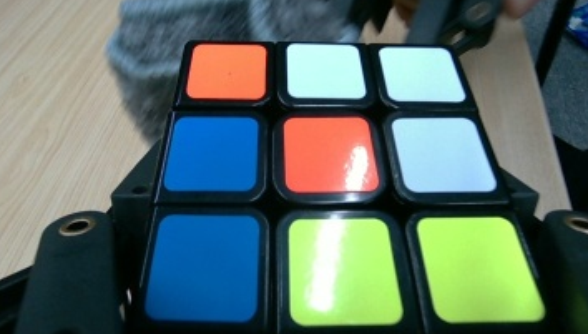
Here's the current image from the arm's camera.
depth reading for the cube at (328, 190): 70 mm.
